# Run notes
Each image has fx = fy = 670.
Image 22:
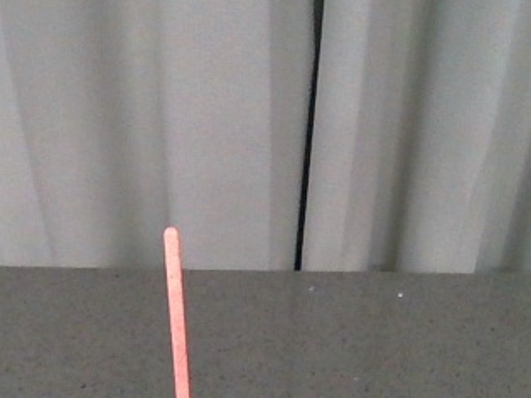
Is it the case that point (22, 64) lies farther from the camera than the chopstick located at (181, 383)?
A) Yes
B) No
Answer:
A
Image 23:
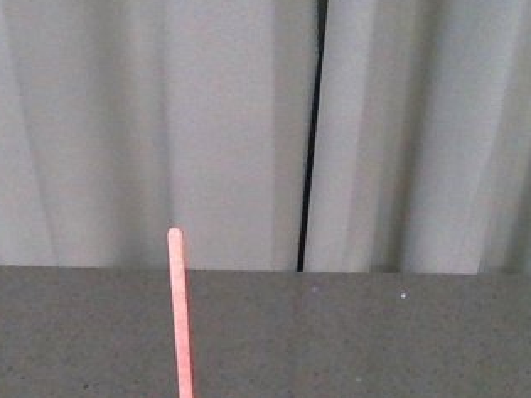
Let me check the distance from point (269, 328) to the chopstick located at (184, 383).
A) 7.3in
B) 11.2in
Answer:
B
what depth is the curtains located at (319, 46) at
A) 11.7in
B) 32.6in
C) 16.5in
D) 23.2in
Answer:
D
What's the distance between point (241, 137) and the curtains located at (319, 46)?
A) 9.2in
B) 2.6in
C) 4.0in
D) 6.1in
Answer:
C
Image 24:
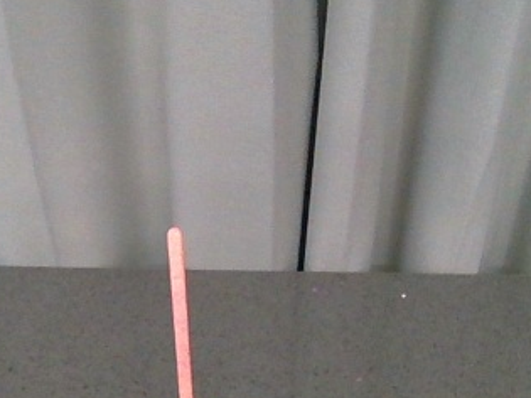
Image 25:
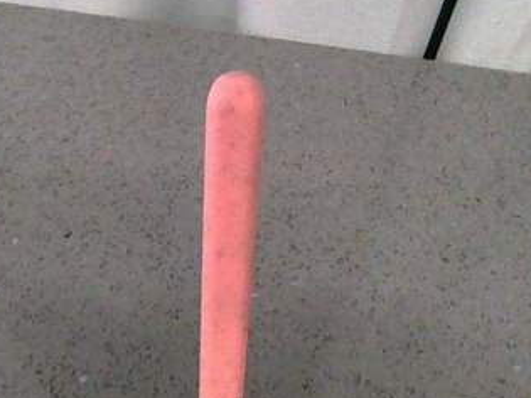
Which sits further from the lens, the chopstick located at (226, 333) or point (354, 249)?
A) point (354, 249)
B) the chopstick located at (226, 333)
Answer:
A
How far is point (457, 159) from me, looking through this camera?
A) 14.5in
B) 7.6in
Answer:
A
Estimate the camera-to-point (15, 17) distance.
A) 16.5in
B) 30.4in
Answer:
A
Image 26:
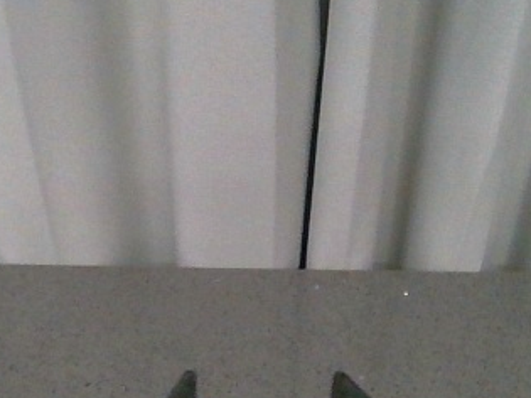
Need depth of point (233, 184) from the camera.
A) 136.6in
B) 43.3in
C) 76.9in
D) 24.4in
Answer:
D
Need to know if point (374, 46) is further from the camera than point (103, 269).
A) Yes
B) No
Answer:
B
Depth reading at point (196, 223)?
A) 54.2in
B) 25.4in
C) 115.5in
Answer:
B
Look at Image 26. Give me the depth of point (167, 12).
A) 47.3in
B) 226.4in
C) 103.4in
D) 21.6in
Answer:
D
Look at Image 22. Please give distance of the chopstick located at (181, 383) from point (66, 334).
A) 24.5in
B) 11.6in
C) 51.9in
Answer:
B
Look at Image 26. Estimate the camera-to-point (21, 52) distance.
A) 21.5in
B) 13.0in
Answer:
A
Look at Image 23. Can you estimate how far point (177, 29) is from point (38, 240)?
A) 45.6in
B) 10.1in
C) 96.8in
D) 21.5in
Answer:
B
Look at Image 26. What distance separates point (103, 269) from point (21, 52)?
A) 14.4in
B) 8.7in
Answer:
B
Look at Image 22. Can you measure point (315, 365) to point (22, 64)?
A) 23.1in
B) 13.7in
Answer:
B
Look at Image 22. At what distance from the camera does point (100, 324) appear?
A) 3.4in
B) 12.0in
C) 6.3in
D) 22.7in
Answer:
D
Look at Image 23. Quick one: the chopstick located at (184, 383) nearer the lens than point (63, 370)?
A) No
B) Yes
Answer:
B
